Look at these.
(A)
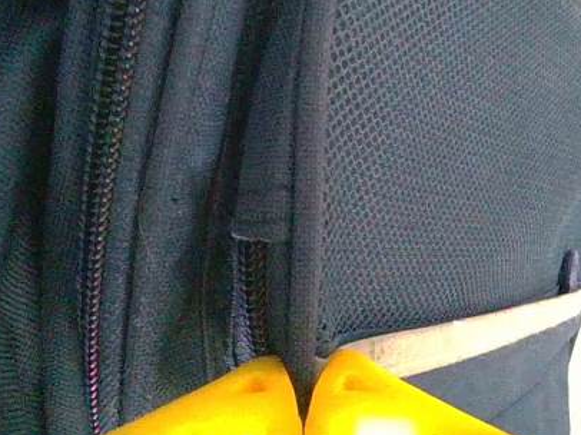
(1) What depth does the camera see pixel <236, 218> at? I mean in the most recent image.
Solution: 10.0 cm
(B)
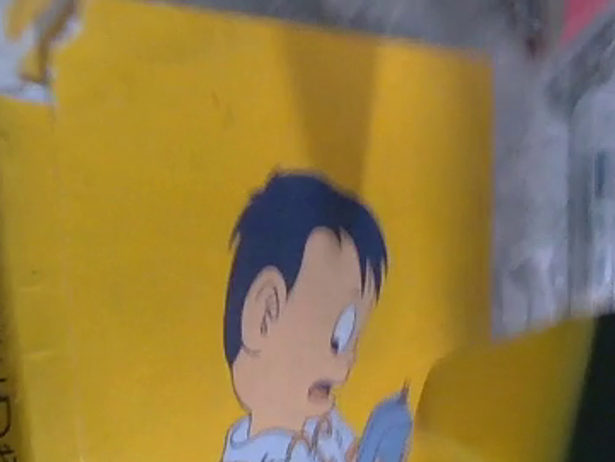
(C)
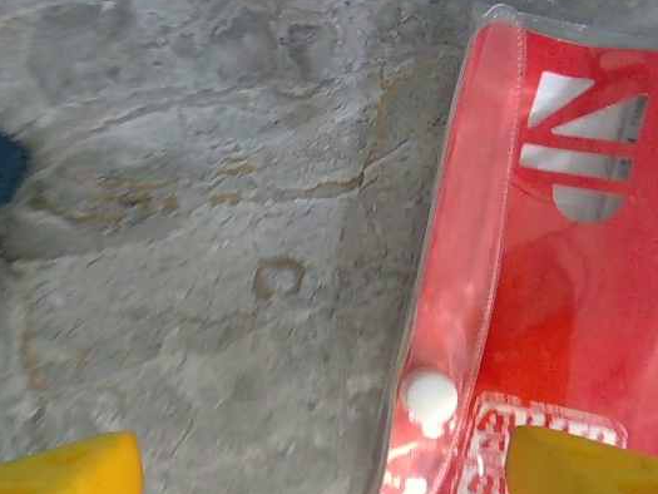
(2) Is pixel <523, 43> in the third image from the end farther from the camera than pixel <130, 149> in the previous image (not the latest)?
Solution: Yes
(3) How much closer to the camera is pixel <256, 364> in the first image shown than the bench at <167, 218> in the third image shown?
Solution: 3.9 cm
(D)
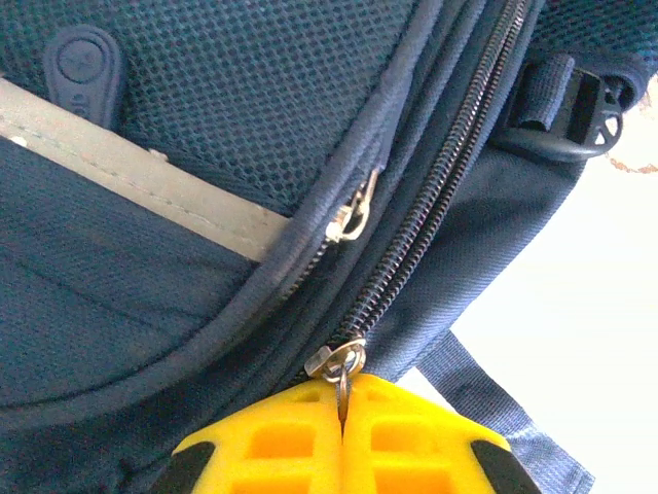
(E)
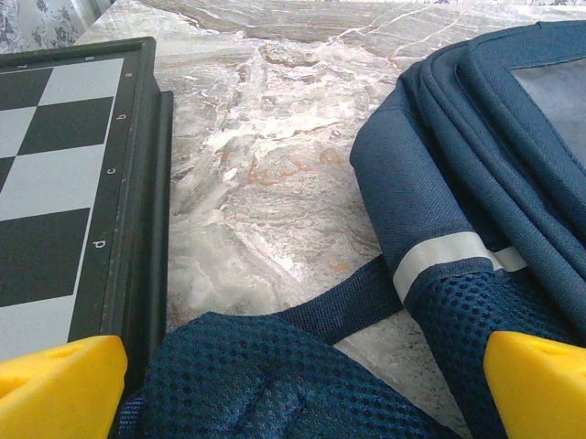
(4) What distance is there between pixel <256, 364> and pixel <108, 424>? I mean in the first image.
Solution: 3.9 cm
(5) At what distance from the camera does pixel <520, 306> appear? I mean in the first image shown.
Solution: 18.5 cm
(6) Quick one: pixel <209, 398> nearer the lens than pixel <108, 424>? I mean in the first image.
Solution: Yes
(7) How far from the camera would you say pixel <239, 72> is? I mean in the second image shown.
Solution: 11.7 cm
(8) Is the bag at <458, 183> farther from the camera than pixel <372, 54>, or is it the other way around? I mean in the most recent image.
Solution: Pixel <372, 54>
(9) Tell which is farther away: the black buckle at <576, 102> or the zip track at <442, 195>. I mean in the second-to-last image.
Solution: The black buckle
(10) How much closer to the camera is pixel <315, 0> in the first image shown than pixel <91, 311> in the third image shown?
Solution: 4.0 cm
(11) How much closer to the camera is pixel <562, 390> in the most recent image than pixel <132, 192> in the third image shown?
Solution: 6.0 cm
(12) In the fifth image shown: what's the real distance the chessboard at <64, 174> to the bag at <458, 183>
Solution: 17.3 cm
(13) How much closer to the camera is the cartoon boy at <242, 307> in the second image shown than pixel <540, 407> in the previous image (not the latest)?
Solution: 8.0 cm
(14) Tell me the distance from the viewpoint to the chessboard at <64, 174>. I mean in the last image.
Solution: 15.9 cm
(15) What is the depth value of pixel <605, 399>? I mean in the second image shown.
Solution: 10.6 cm
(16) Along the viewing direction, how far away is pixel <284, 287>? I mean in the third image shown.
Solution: 12.7 cm
